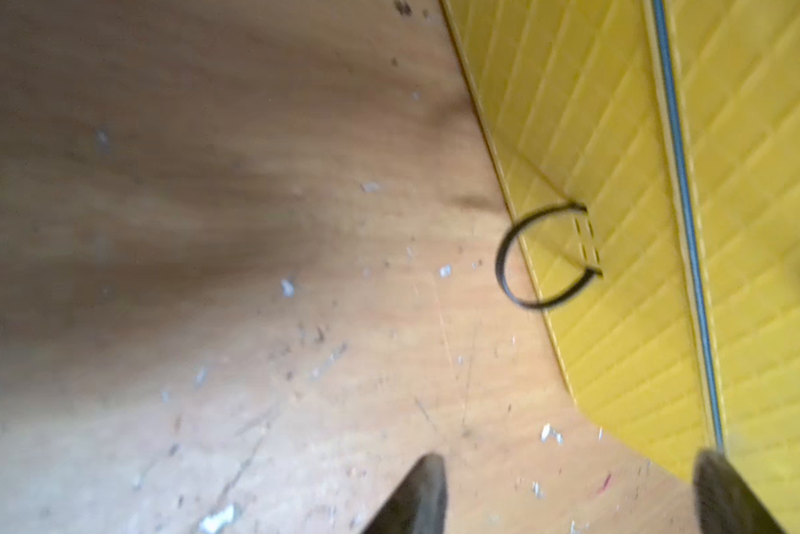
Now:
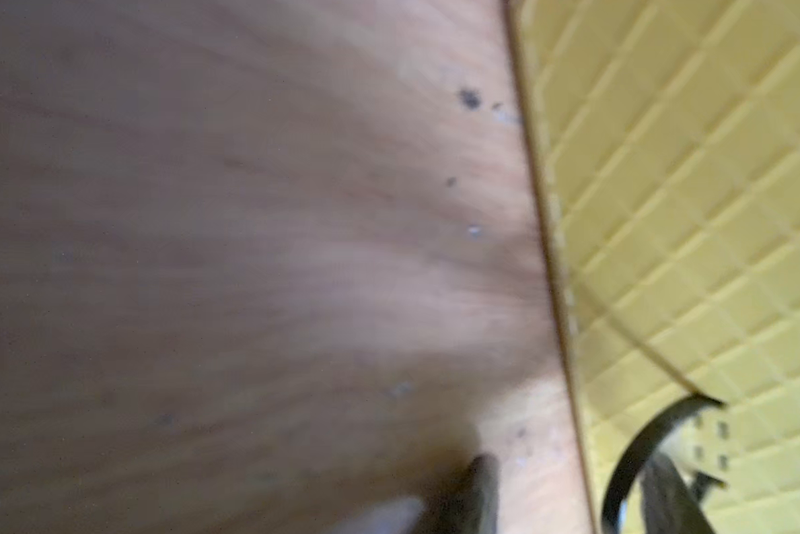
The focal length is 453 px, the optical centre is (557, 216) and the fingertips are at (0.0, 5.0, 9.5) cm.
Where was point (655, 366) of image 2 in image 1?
[548, 187]
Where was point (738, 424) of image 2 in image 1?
[595, 223]
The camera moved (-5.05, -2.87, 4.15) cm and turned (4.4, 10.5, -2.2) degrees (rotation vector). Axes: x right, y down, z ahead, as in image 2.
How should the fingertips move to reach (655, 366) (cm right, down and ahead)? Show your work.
Same point in image 1: (548, 187)
Lens distortion: small
Corrected for the turn = (548, 187) rotated by (-4.4, -10.5, 2.2) degrees = (464, 220)
Disparity in x = 464 − 655 = -191 px
Pixels from centre = 464 − 557 = -93 px
Depth = (focal length × move right − pixels from centre × move ahead) ÷ disparity = (453 × (-5.05) − (-93) × 4.15) ÷ (-191) = (-2287.65 − (-385.95)) ÷ (-191) = -1901.7 ÷ (-191) = 10.0 cm
Right of the camera ≈ 2.1 cm
Down from the camera ≈ 3.1 cm
Offset = (right, down, depth) − fingertips = (2.1, 3.1, 10.0) − (0.0, 5.0, 9.5) = (2.1, -1.9, 0.5) cm
Between the fingers? maybe
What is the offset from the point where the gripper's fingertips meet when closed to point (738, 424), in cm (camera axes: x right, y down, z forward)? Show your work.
Same point in image 1: (595, 223)
Lens distortion: small
Corrected for the turn = (595, 223) rotated by (-4.4, -10.5, 2.2) degrees = (511, 258)
Disparity in x = 511 − 738 = -227 px
Pixels from centre = 511 − 557 = -46 px
Depth = (focal length × move right − pixels from centre × move ahead) ÷ disparity = (453 × (-5.05) − (-46) × 4.15) ÷ (-227) = (-2287.65 − (-190.9)) ÷ (-227) = -2096.75 ÷ (-227) = 9.2 cm
Right of the camera ≈ 3.7 cm
Down from the camera ≈ 4.0 cm
Offset = (right, down, depth) − fingertips = (3.7, 4.0, 9.2) − (0.0, 5.0, 9.5) = (3.7, -1.0, -0.3) cm
Between the fingers? maybe
